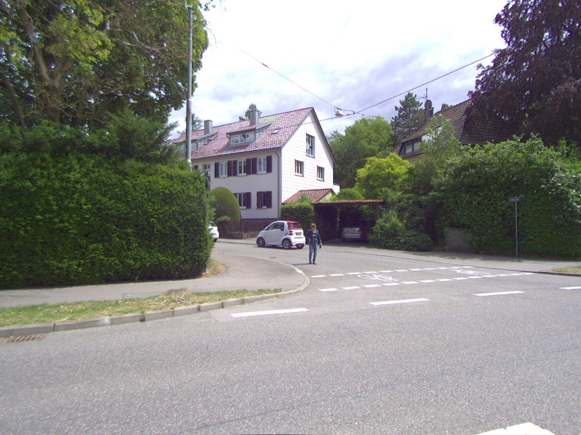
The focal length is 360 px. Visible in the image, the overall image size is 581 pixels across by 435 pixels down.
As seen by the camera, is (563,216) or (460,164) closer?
(563,216)

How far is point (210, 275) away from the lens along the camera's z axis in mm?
10230

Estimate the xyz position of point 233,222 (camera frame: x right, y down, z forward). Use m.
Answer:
(-4.52, 0.40, 27.91)

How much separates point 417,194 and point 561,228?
6718 millimetres

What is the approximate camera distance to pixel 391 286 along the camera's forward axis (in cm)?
935

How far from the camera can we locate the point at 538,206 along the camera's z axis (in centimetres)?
1749

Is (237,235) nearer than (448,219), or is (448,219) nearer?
(448,219)

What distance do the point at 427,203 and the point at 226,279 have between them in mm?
15483

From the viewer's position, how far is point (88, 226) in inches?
352

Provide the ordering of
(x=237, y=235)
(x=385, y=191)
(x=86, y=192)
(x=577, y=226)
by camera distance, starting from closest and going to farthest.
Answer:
1. (x=86, y=192)
2. (x=577, y=226)
3. (x=385, y=191)
4. (x=237, y=235)

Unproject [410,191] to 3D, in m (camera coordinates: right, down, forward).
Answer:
(7.60, -1.60, 23.12)

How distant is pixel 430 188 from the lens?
20278 mm

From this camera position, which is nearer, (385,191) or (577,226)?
(577,226)

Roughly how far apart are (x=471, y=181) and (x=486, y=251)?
3541 millimetres

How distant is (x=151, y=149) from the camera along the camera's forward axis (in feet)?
33.7

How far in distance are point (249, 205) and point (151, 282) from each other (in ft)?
72.6

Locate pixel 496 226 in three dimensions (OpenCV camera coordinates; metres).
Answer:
(10.22, 0.41, 18.15)

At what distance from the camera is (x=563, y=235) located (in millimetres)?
17072

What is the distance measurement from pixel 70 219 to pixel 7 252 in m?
1.52

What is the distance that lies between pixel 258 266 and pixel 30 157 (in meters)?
7.07

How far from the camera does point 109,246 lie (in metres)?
9.15

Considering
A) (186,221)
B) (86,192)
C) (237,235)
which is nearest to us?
(86,192)

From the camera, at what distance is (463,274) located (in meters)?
11.5
